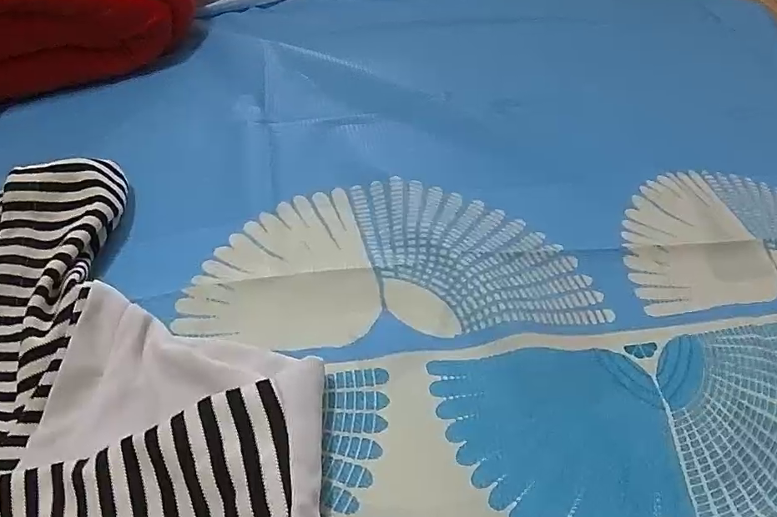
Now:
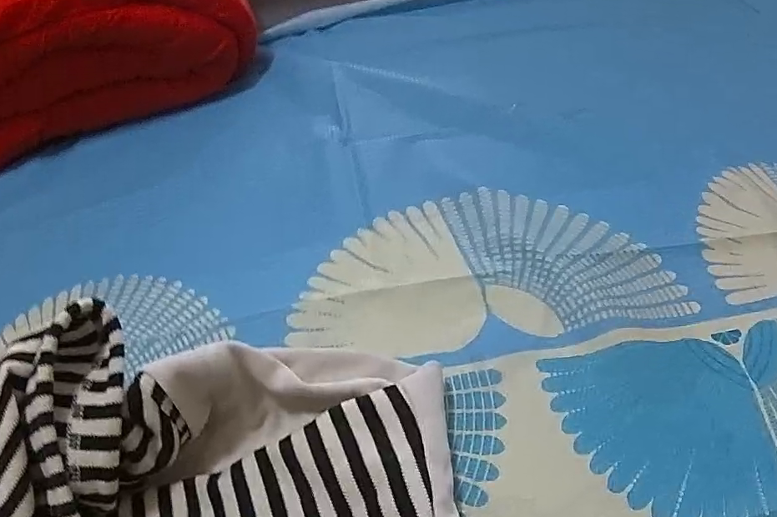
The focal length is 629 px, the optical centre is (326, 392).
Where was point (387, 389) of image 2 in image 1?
[259, 384]
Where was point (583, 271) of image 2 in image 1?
[490, 270]
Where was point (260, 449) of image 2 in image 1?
[126, 438]
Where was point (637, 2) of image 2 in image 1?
[593, 0]
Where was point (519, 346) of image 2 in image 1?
[411, 345]
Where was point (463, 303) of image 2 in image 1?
[358, 296]
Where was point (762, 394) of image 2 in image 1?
[674, 414]
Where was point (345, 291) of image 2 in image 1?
[237, 277]
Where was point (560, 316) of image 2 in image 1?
[459, 316]
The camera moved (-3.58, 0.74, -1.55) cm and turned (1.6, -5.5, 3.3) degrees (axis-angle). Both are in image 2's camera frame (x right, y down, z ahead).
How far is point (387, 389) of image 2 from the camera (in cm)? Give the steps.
Same point in image 1: (259, 384)
Lens distortion: small
Corrected for the turn = (259, 384) rotated by (-1.6, 5.5, -3.3) degrees = (320, 404)
Parallax in x = 320 - 387 = -67 px
Pixels from centre = 320 - 326 = -6 px
Depth = (focal length * move right - pixels from centre * move ahead) / parallax = (629 * (-3.58) - (-6) * (-1.55)) / (-67) = (-2251.82 - 9.3) / (-67) = -2261.12 / (-67) = 33.7 cm
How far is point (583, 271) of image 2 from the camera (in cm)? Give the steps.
Same point in image 1: (490, 270)
Lens distortion: too large to triangulate
Depth by eye ≈ 38.8 cm
